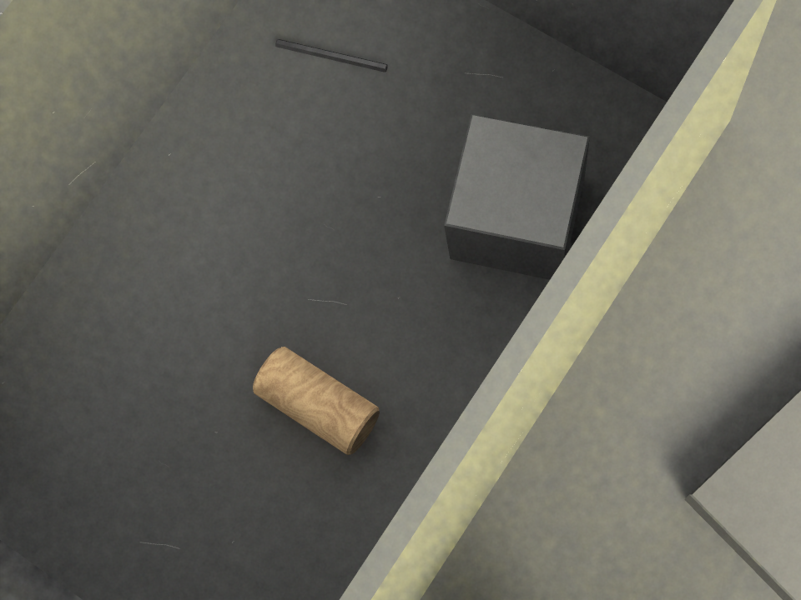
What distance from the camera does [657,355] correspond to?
0.66 metres

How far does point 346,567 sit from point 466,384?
0.340 feet

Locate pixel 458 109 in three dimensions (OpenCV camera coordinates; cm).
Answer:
(3.0, -9.7, 69.7)

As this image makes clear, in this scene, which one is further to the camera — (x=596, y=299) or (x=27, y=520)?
(x=27, y=520)

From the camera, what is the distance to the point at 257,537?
0.65 meters

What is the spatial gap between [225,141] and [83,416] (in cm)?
15.7

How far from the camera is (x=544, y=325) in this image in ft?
1.62

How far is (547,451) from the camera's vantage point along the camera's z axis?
0.65m

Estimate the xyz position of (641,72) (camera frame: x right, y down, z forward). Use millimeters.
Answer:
(119, -112, 677)

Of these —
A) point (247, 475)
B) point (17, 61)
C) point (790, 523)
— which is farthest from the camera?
point (247, 475)

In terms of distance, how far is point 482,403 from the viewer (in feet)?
1.60

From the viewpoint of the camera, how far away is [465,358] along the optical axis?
0.66 meters

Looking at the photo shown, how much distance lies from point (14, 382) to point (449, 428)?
217mm

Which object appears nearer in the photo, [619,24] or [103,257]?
[619,24]

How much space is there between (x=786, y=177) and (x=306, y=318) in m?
0.25

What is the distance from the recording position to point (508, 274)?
2.207 feet

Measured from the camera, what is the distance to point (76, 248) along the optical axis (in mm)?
696
